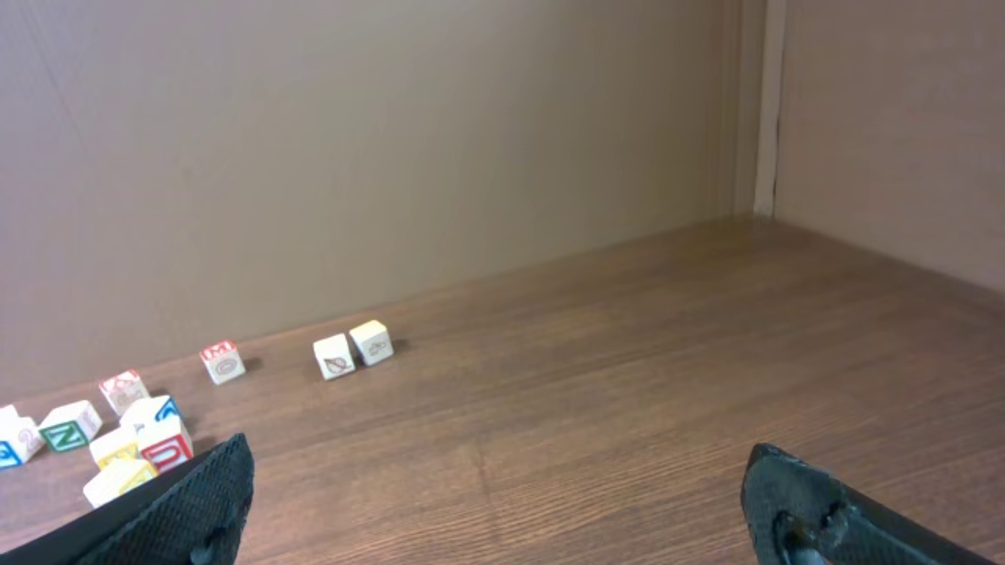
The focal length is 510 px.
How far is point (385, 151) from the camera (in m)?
0.57
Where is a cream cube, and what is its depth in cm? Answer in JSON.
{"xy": [371, 338], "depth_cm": 49.9}
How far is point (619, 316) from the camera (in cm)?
51.6
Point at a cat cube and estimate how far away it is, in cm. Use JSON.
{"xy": [71, 424], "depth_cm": 45.1}
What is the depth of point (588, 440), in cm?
36.5
